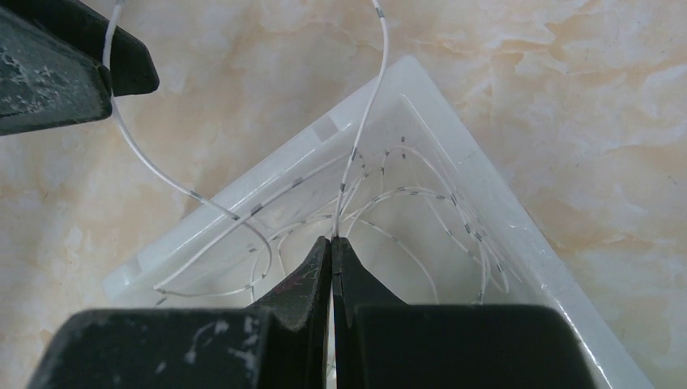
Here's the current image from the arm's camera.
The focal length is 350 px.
Pixel (x=154, y=182) sits 22 cm from the camera.
Pixel (x=384, y=218) sits 18 cm from the camera.
Pixel (x=491, y=220) sits 10 cm from the camera.
Pixel (x=436, y=49) sits 18 cm from the camera.
Pixel (x=368, y=30) sits 19 cm from the camera.
Pixel (x=553, y=368) sits 3 cm from the camera.
